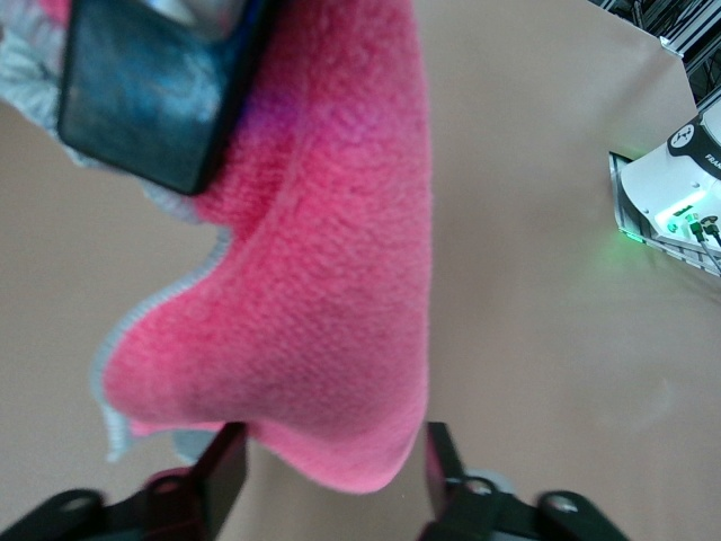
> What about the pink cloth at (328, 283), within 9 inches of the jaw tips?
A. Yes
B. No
A
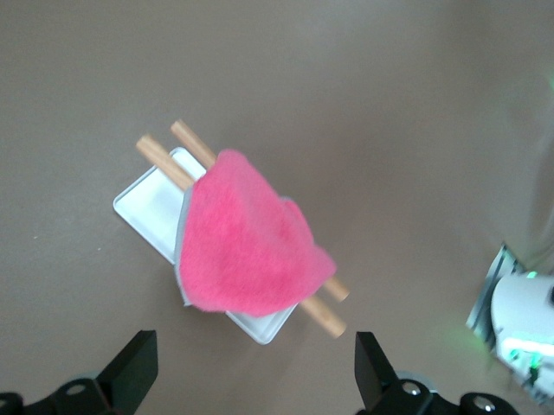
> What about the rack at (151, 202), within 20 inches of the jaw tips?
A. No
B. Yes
B
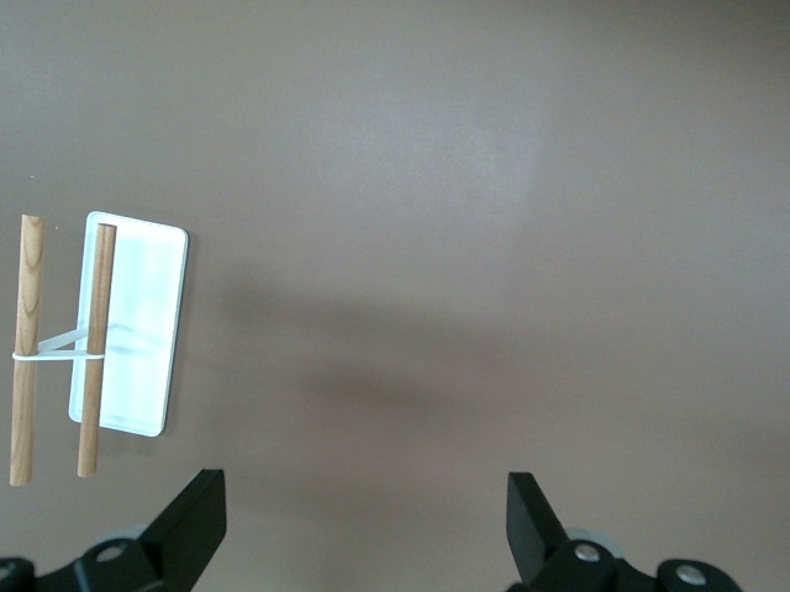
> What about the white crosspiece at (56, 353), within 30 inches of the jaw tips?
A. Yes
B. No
A
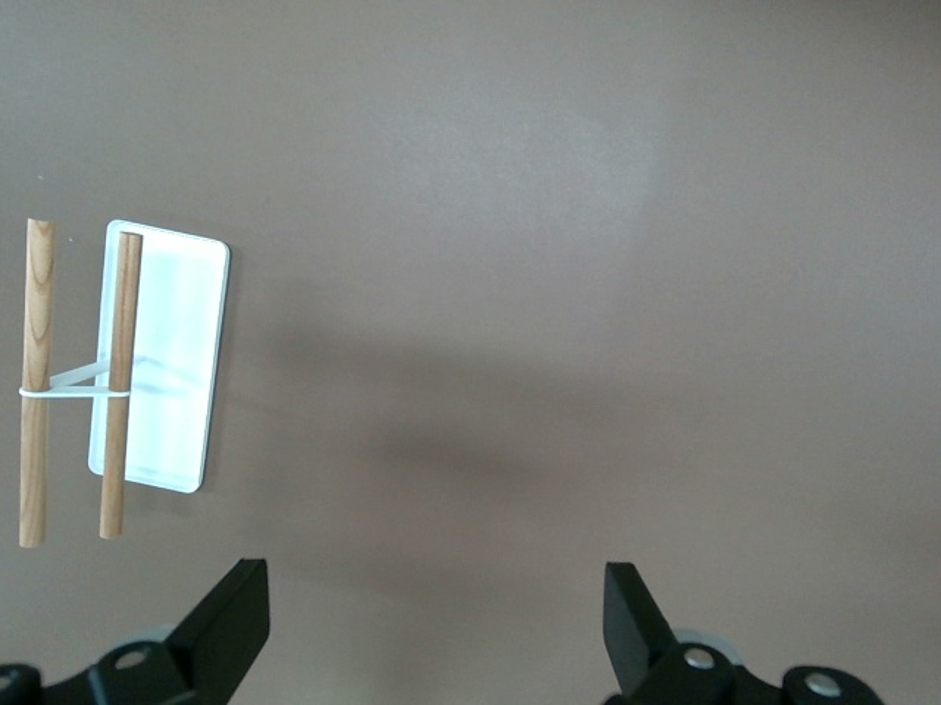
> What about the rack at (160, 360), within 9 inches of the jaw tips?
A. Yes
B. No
B
